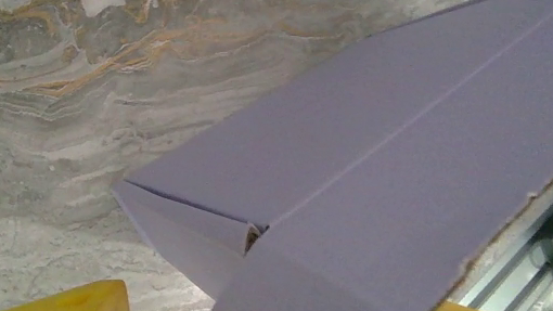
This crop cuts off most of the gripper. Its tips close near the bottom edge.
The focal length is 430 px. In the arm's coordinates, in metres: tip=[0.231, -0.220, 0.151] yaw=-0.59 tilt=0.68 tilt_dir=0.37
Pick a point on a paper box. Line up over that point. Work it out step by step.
Paper box: pixel (330, 210)
Where the gripper would land: (234, 303)
Offset right in the image ≈ 0.018 m
Offset up in the image ≈ 0.020 m
Image right, in the arm's axes = (cos(yaw), sin(yaw)) = (cos(-0.59), sin(-0.59)) = (0.831, -0.556)
Image up, in the arm's axes = (-sin(yaw), cos(yaw)) = (0.556, 0.831)
Move = offset right × image right + offset up × image up = 0.018 × (0.831, -0.556) + 0.020 × (0.556, 0.831) = (0.026, 0.007) m
Target = tip + move = (0.231, -0.220) + (0.026, 0.007) = (0.257, -0.213) m
Length of the move = √(0.026² + 0.007²) = 0.027 m
Lined up before moving (within 0.02 m)? 0.027 ≥ 0.02, so no
